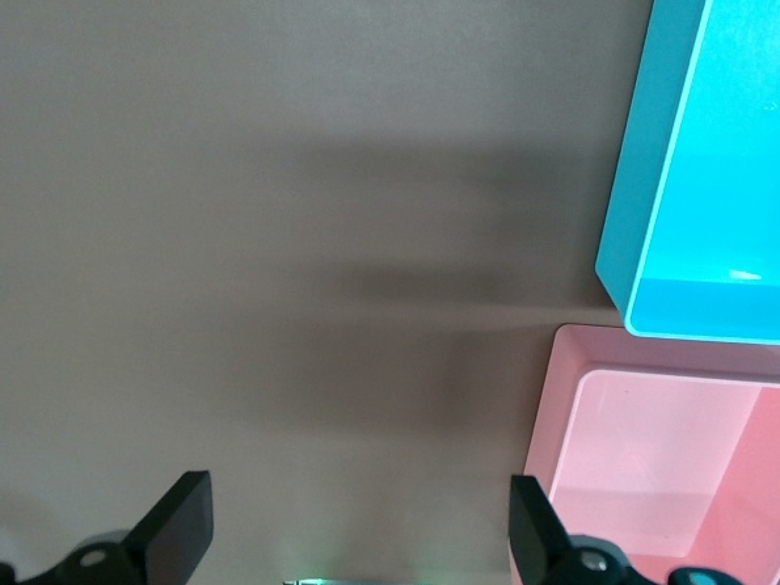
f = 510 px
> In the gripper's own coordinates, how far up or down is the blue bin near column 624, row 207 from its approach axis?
106 mm up
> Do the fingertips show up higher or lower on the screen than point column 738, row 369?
lower
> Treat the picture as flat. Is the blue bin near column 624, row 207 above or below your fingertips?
above
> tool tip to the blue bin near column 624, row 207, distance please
332 mm
